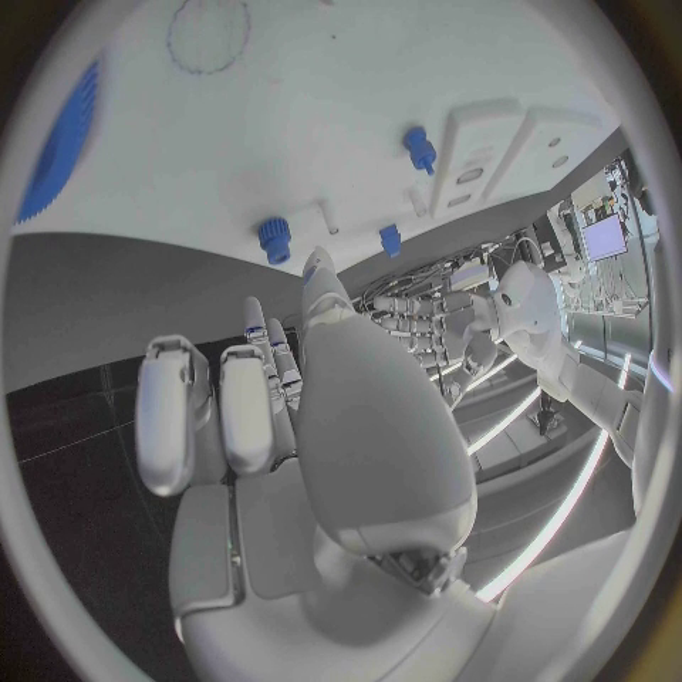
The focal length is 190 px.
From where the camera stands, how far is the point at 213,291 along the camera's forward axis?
184mm

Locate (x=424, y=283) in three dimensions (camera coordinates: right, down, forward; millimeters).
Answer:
(274, -140, 535)

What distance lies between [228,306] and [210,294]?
0.060 metres

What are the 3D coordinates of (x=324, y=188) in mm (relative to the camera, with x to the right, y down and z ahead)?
(-6, -76, 105)

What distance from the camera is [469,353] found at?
0.212m

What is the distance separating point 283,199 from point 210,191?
43mm

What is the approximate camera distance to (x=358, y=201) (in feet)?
0.422

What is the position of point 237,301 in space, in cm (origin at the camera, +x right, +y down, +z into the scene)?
(-13.6, -4.4, 24.7)

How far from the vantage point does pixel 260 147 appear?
0.207ft

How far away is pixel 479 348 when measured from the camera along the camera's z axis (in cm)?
20.8

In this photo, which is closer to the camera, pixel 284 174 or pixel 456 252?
pixel 284 174

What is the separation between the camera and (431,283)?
1.750 feet

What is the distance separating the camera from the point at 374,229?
0.595 feet

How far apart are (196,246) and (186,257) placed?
0.64 inches

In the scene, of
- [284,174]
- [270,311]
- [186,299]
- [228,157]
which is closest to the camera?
[228,157]

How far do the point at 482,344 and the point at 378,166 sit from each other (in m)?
0.222

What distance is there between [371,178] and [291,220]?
0.060 metres

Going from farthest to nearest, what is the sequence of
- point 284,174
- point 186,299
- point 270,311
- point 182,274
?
point 270,311, point 186,299, point 182,274, point 284,174

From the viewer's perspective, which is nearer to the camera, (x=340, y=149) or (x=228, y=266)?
(x=340, y=149)

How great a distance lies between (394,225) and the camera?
0.593ft

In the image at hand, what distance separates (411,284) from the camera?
1.780 feet

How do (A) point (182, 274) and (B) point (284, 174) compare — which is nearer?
(B) point (284, 174)

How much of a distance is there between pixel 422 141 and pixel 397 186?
1.89 inches
